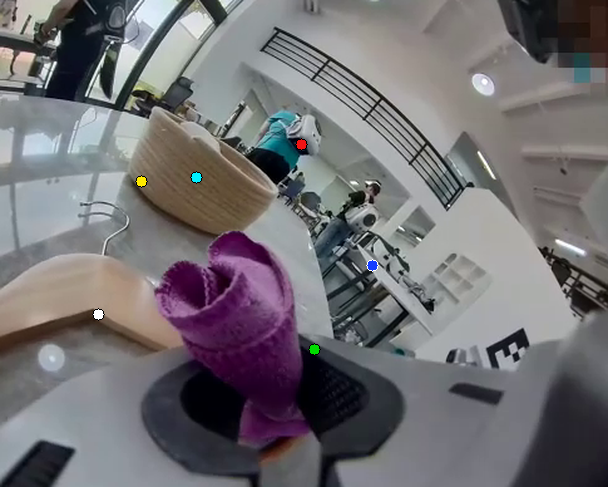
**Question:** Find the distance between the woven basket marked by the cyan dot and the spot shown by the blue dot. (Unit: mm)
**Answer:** Roughly 1462 mm

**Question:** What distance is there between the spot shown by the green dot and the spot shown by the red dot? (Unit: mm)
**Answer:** Roughly 1846 mm

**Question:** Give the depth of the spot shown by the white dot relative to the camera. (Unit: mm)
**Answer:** Roughly 65 mm

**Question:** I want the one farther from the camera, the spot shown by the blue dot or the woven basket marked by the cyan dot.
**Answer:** The spot shown by the blue dot

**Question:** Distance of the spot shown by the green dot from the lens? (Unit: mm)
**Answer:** Roughly 87 mm

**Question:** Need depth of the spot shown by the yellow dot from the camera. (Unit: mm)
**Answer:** Roughly 157 mm

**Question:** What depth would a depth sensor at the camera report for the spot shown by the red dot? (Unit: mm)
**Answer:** Roughly 1658 mm

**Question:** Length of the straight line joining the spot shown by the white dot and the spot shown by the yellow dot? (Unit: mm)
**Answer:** Roughly 160 mm

